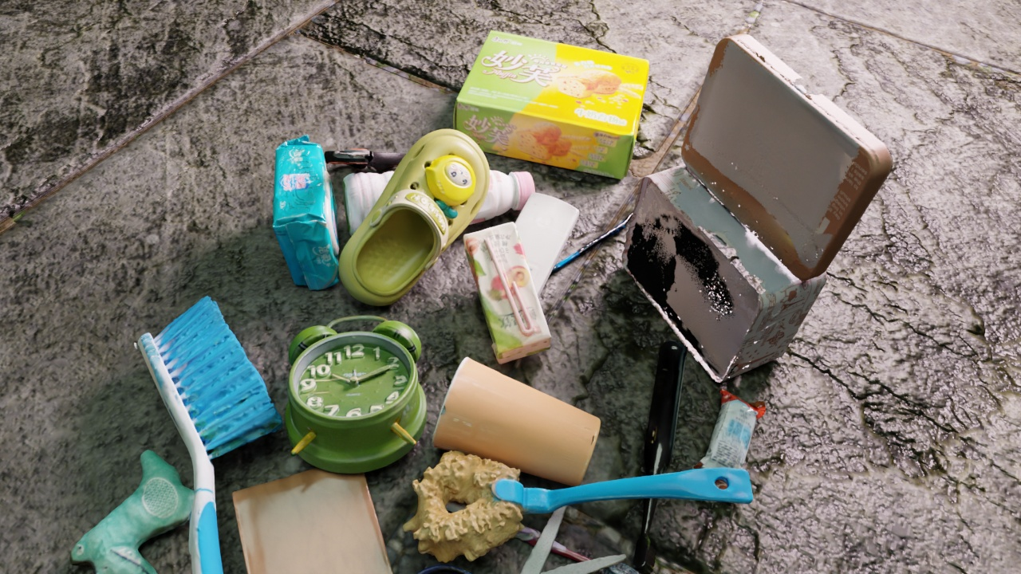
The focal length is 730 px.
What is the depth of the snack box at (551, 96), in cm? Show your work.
Opposite edges: (460, 90), (639, 125)
Actual size parallel to the image plane ≈ 22.1 cm
Size in pixels = √((639 - 460)² + (125 - 90)²) = 182 px
Distance from the camera = focal length × actual size / size in pixels = 730 × 22.1 / 182 = 88.6 cm
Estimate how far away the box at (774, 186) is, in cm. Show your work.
Opposite edges: (827, 98), (684, 346)
Actual size parallel to the image plane ≈ 24.9 cm
Size in pixels = √((827 - 684)² + (346 - 98)²) = 286 px
Distance from the camera = focal length × actual size / size in pixels = 730 × 24.9 / 286 = 63.6 cm
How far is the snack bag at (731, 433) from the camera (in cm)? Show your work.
Opposite edges: (728, 391), (704, 469)
Actual size parallel to the image plane ≈ 7.0 cm
Size in pixels = √((728 - 704)² + (469 - 391)²) = 82 px
Distance from the camera = focal length × actual size / size in pixels = 730 × 7.0 / 82 = 62.3 cm
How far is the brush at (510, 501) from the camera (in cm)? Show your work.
Opposite edges: (417, 503), (752, 501)
Actual size parallel to the image plane ≈ 24.4 cm
Size in pixels = √((752 - 417)² + (503 - 501)²) = 335 px
Distance from the camera = focal length × actual size / size in pixels = 730 × 24.4 / 335 = 53.2 cm
